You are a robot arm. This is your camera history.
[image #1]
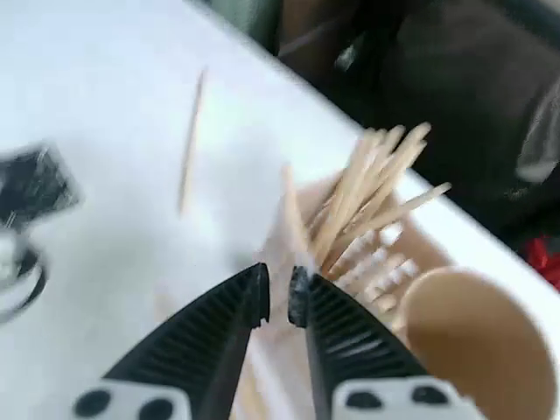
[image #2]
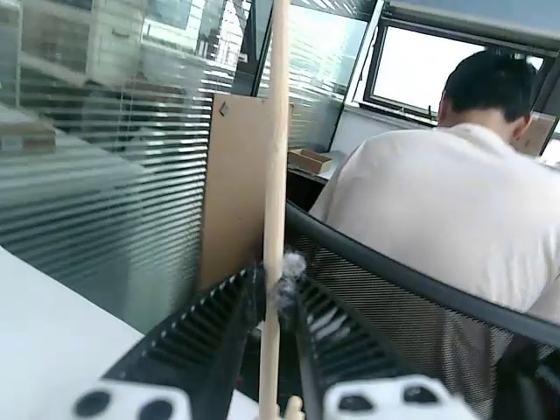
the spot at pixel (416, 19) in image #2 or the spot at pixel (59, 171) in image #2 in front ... spot at pixel (59, 171) in image #2
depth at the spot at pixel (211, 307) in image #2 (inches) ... 4
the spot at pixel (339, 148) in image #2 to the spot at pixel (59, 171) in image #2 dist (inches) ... 69
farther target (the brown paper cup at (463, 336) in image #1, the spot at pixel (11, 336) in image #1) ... spot at pixel (11, 336) in image #1
